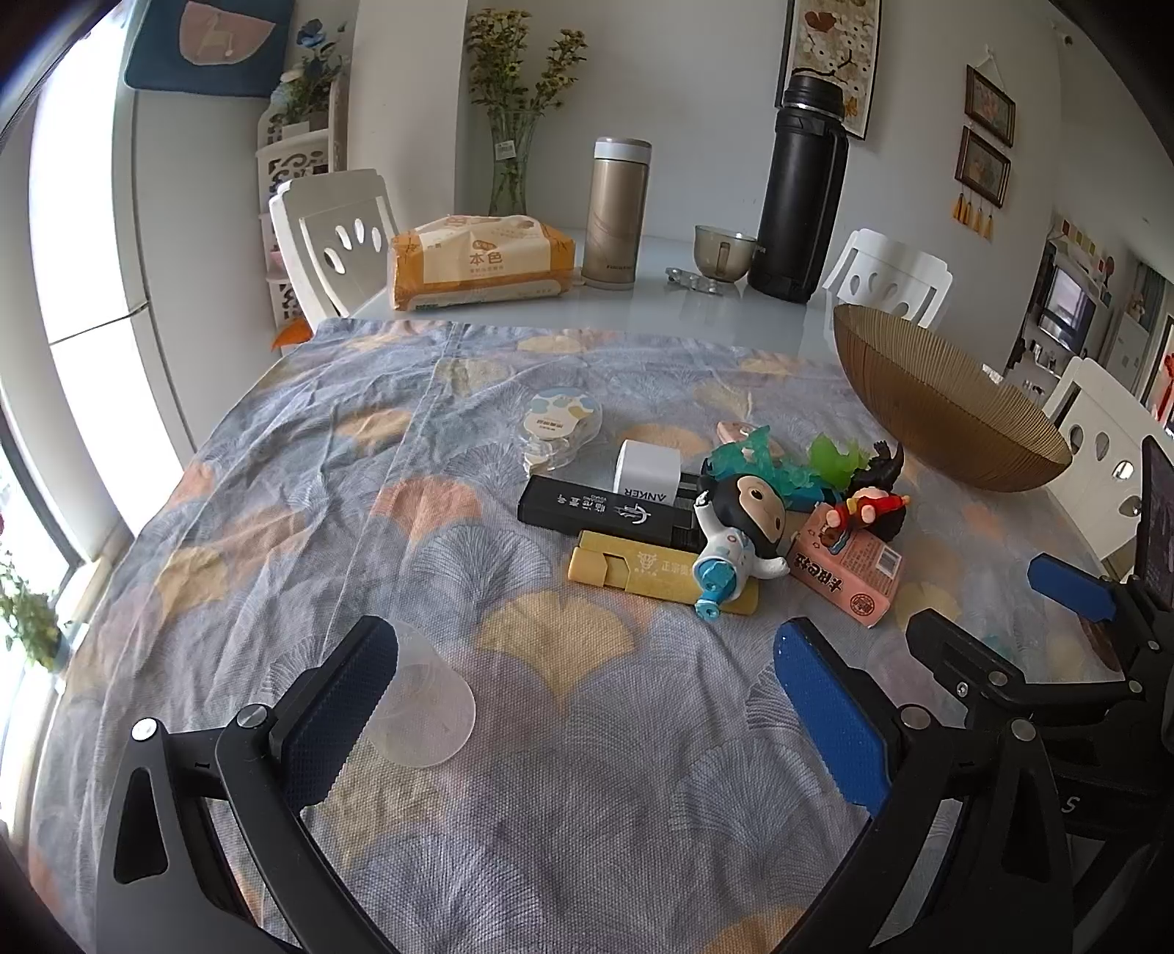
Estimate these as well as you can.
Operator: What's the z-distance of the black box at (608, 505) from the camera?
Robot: approx. 20.2 centimeters
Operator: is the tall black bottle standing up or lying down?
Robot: standing upright, lid on
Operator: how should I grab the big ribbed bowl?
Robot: pinch the rim gently, keep it steady
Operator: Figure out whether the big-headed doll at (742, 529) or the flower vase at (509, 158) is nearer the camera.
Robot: the big-headed doll
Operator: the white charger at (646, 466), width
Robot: approx. 3.0 centimeters
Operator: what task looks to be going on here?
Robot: Grippers with blue pads seem set to pick up or sort small items on a cloth-covered table.
